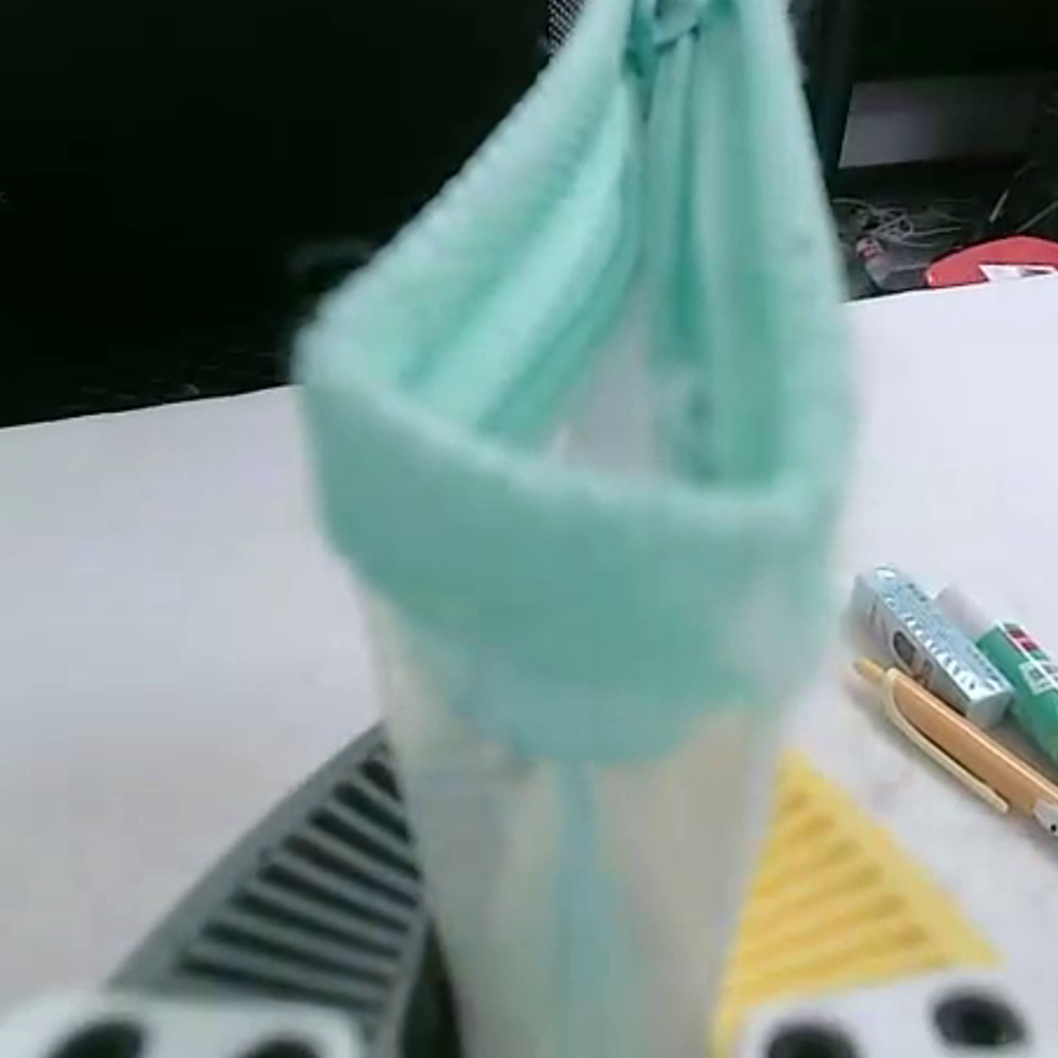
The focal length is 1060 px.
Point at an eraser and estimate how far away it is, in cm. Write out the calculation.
Pixel: (930, 646)
Edge pixels: (860, 577), (994, 725)
Size in the image = √((994 − 860)² + (725 − 577)²) = 200 px
Real size ≈ 6.2 cm
Depth = focal length × real size / size in the image = 1060 × 6.2 / 200 = 32.9 cm
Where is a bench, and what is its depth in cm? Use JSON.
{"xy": [118, 641], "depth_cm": 32.5}
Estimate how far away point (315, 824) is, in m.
0.098
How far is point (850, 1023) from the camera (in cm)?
7.8
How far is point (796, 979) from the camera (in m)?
0.087
